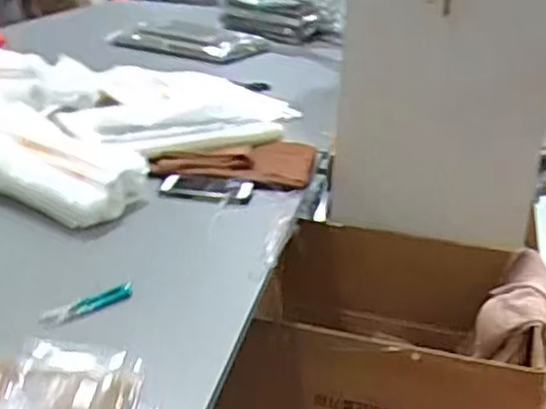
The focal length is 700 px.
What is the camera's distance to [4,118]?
39.72 inches

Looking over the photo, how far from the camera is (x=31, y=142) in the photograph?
3.209 ft

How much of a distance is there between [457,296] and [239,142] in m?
0.546

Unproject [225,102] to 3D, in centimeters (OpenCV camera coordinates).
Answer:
(-9.7, -21.0, 143.8)

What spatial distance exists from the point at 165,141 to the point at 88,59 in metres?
0.731

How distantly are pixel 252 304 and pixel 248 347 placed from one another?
0.454ft

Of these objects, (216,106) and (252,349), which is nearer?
(252,349)

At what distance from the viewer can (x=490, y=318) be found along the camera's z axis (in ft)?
3.349

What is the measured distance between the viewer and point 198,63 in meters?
1.744

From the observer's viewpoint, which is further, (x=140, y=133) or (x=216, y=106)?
(x=216, y=106)

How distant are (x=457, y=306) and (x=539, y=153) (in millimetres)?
601

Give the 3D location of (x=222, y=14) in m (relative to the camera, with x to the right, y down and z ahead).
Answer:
(-0.136, -0.509, 1.873)

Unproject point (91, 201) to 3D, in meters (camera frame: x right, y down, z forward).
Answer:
(-0.229, -0.004, 0.878)

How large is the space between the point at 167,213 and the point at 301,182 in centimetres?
21.2

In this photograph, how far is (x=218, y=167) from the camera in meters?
1.072

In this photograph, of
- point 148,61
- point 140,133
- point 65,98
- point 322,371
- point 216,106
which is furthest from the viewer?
point 148,61

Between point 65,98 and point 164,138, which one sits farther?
point 65,98

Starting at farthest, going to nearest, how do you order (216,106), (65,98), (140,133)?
(216,106) > (65,98) > (140,133)

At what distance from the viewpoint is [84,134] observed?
3.766 feet

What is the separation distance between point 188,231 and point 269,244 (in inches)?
4.29

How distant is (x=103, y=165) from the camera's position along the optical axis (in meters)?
0.954

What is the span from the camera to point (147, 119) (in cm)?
137.0

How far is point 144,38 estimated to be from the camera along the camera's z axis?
1.722m
